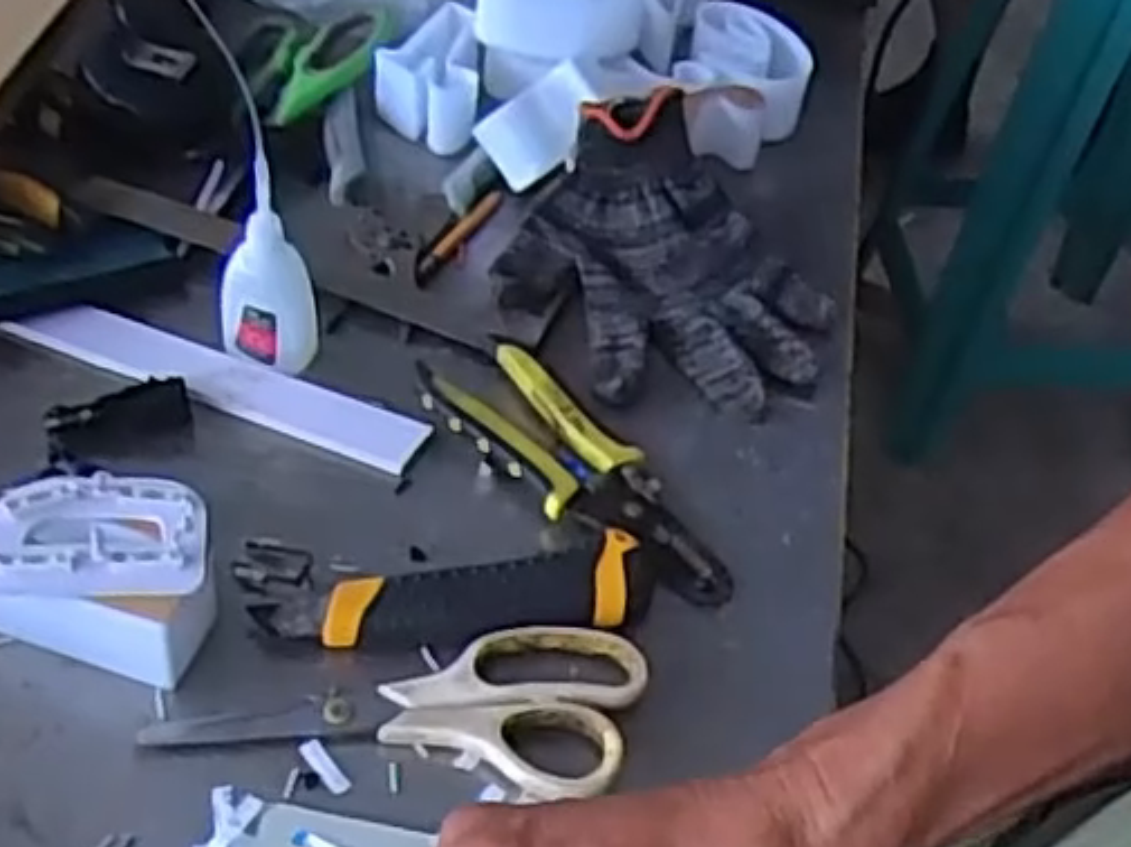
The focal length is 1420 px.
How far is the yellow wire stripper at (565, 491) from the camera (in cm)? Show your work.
Edges: (421, 360), (704, 607)
Real size parallel to the image plane ≈ 16.8 cm
Size in pixels = √((704 - 421)² + (607 - 360)²) = 376 px
Depth = focal length × real size / size in pixels = 1420 × 16.8 / 376 = 63.4 cm
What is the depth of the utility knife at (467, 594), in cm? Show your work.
Edges: (248, 600), (653, 584)
Real size parallel to the image plane ≈ 16.5 cm
Size in pixels = √((653 - 248)² + (600 - 584)²) = 405 px
Depth = focal length × real size / size in pixels = 1420 × 16.5 / 405 = 57.9 cm
